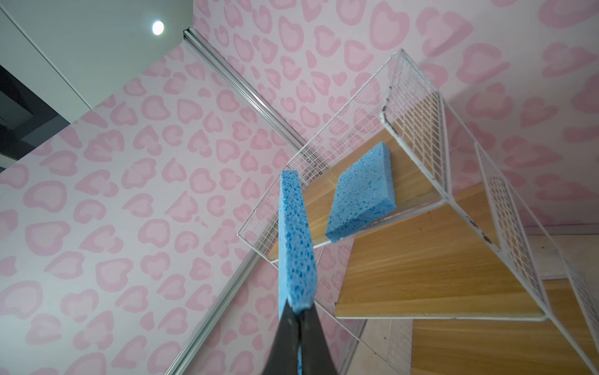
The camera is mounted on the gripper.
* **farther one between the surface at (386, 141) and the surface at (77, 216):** The surface at (77, 216)
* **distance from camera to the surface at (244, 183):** 0.66 m
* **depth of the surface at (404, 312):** 0.29 m
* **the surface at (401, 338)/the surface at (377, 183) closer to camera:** The surface at (377, 183)
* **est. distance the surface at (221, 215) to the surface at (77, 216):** 0.32 m
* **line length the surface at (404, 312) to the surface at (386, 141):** 0.23 m
